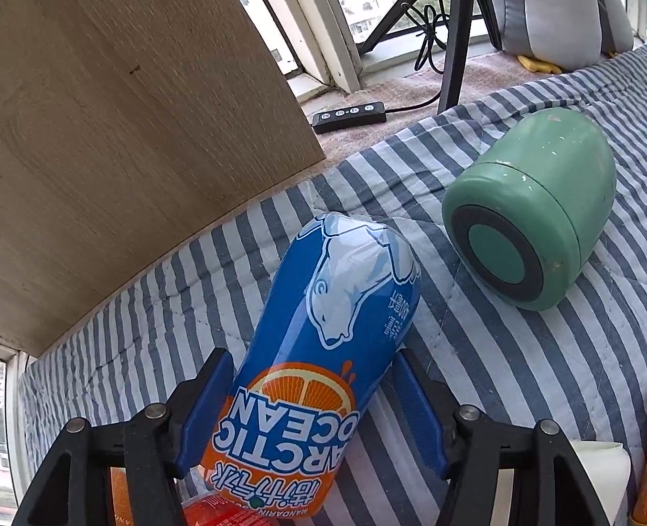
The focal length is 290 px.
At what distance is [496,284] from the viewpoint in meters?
0.130

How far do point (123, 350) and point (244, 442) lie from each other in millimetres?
187

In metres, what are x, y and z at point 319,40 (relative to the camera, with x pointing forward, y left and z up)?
(0.229, 0.001, 0.218)

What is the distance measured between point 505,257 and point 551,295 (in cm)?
2.7

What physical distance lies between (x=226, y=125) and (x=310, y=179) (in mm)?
76

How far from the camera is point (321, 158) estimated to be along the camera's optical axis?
23.6cm

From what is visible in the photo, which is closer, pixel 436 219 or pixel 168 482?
pixel 168 482

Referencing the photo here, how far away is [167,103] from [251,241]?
12.0 cm

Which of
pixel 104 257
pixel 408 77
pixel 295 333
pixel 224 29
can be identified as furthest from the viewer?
pixel 408 77

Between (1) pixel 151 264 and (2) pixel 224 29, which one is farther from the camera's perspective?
(1) pixel 151 264

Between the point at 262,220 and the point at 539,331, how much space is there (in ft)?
0.626

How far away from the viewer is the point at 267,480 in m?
0.082

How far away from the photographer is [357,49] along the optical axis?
260mm

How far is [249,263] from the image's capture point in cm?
19.6

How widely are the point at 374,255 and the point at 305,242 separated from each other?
0.027 m

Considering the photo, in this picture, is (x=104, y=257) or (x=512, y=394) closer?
(x=512, y=394)

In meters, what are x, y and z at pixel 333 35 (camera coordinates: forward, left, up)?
(0.219, -0.013, 0.216)

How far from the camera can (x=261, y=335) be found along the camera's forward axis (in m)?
0.105

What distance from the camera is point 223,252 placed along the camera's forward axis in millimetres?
206

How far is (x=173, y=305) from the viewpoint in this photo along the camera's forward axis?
20.4cm

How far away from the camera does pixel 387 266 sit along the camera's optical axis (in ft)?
0.349

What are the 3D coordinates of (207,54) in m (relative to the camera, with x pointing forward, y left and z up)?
(0.149, 0.075, 0.140)

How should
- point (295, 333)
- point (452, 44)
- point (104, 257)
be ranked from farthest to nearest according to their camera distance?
1. point (104, 257)
2. point (452, 44)
3. point (295, 333)
